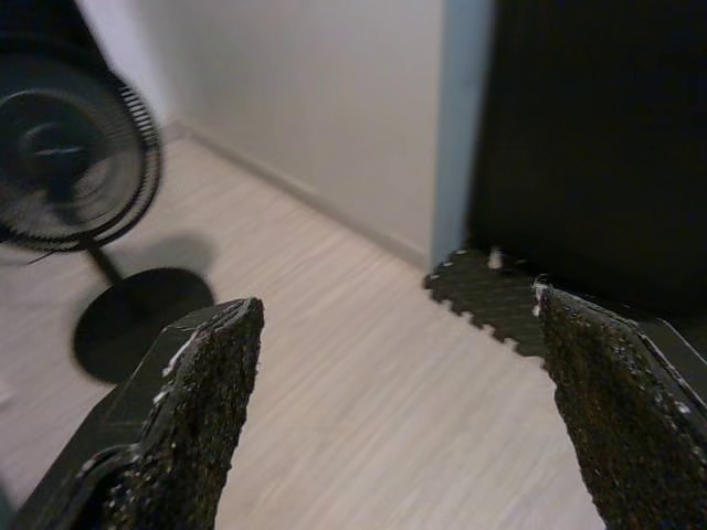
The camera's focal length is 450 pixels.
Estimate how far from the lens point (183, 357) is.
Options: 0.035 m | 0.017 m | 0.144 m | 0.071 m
0.071 m

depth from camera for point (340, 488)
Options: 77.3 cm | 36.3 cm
77.3 cm

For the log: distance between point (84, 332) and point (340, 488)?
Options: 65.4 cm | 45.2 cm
65.4 cm

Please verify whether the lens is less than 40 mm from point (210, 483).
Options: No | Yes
No

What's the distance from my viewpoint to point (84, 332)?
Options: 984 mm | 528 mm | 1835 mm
984 mm

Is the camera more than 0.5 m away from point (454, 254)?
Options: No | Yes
Yes

